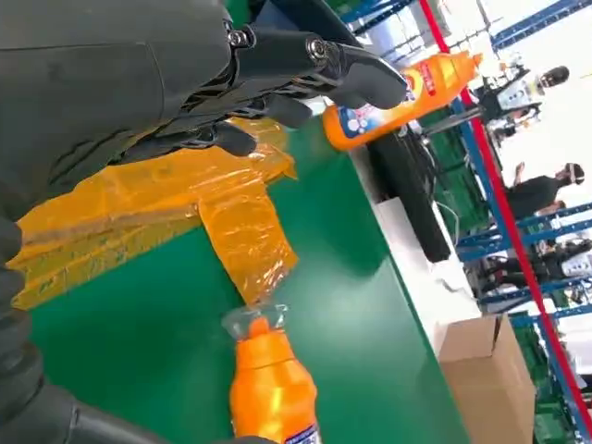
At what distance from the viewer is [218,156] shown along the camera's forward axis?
0.469m

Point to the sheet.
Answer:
[158,194]

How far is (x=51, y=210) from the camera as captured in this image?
29.0cm

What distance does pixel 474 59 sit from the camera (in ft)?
1.934

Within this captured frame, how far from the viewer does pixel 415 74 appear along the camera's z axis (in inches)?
24.35
